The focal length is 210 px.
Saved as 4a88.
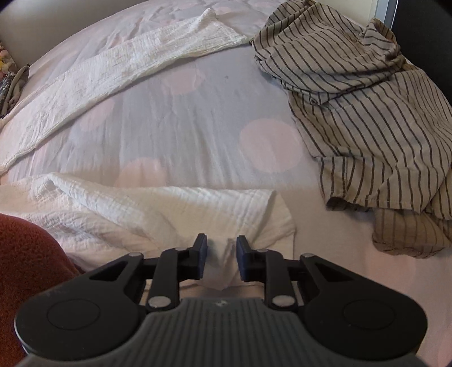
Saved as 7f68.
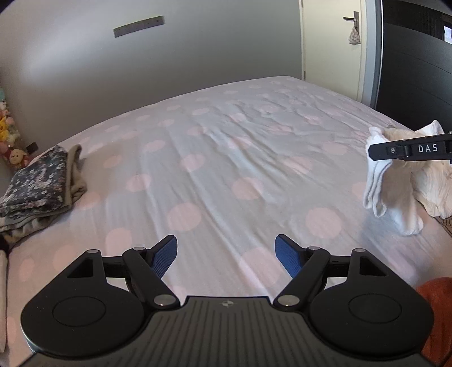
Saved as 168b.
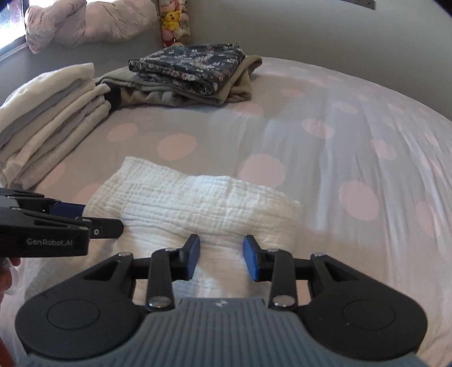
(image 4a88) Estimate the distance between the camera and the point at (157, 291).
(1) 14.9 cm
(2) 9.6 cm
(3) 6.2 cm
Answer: (3) 6.2 cm
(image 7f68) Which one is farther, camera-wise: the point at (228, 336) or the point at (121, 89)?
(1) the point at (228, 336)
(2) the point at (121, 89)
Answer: (2) the point at (121, 89)
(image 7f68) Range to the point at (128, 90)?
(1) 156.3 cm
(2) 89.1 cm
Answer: (1) 156.3 cm
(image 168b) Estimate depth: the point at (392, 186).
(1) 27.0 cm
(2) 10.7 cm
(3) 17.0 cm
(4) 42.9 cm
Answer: (1) 27.0 cm
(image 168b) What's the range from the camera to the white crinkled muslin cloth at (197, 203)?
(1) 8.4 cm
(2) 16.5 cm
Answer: (2) 16.5 cm
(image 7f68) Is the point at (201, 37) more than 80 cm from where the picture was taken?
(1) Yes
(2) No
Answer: (1) Yes
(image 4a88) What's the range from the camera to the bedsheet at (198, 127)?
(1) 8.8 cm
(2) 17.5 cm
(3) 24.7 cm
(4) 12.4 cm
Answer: (3) 24.7 cm
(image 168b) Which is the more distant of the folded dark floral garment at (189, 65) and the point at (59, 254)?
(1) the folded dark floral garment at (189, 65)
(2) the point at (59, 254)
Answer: (1) the folded dark floral garment at (189, 65)
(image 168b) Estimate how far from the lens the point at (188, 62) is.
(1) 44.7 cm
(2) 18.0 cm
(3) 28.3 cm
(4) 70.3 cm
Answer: (1) 44.7 cm
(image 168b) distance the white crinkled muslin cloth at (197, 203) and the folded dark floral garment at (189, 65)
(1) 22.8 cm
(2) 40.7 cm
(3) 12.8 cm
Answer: (2) 40.7 cm
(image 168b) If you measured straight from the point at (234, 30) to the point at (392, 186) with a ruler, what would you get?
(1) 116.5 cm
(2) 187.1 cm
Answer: (2) 187.1 cm
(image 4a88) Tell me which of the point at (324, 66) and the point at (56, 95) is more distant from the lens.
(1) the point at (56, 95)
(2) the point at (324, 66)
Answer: (1) the point at (56, 95)
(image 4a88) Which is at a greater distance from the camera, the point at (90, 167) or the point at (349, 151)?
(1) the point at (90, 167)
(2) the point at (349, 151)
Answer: (1) the point at (90, 167)
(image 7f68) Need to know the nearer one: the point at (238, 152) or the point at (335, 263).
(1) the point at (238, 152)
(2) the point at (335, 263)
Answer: (2) the point at (335, 263)
